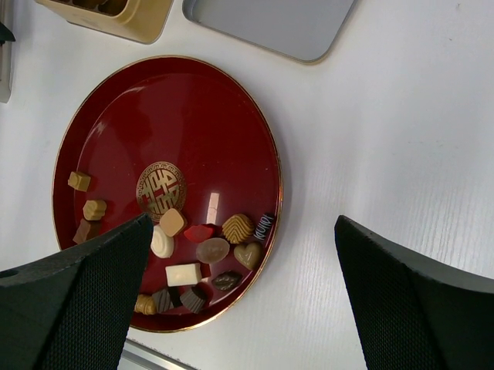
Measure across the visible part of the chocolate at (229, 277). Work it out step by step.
Real size ≈ 2.7 cm
Opposite edges: (216, 288), (237, 272)
Size in the image = √((237 − 216)² + (288 − 272)²) = 26 px
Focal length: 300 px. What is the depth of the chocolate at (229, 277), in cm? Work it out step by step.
Depth = focal length × real size ÷ size in the image = 300 × 2.7 ÷ 26 = 31.2 cm
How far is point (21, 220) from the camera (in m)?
0.441
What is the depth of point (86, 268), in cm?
8.8
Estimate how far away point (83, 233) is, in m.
0.371
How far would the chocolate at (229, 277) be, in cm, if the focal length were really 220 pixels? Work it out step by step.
Depth = focal length × real size ÷ size in the image = 220 × 2.7 ÷ 26 = 22.8 cm
